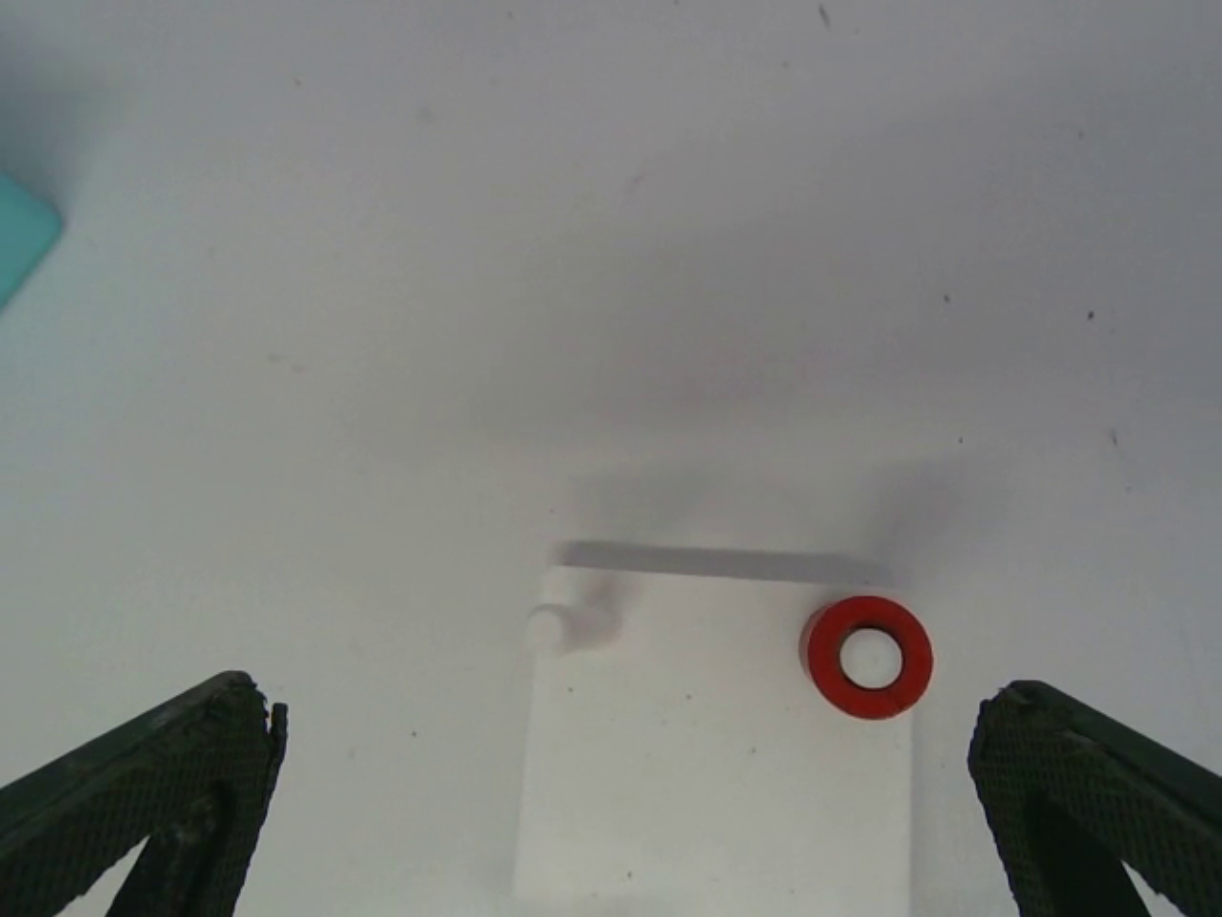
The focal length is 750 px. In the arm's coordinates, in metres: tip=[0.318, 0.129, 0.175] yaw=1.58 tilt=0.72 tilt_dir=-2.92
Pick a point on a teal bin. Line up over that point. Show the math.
Teal bin: at (31, 224)
Spot straight below the gripper: (706, 673)
Error right in the picture ~ -0.295 m
Error up in the picture ~ 0.197 m
Picture right, in the arm's axes = (cos(yaw), sin(yaw)) = (cos(1.58), sin(1.58)) = (-0.009, 1.000)
Picture up, in the arm's axes = (-sin(yaw), cos(yaw)) = (-1.000, -0.009)
Move = error right * picture right + error up * picture up = -0.295 * (-0.009, 1.000) + 0.197 * (-1.000, -0.009) = (-0.194, -0.297) m
Goal = tip + move = (0.318, 0.129) + (-0.194, -0.297) = (0.124, -0.168) m
Length of the move = sqrt((-0.194)**2 + (-0.297)**2) = 0.355 m
Lined up before the move (within 0.02 m)? 0.355 >= 0.02, so no
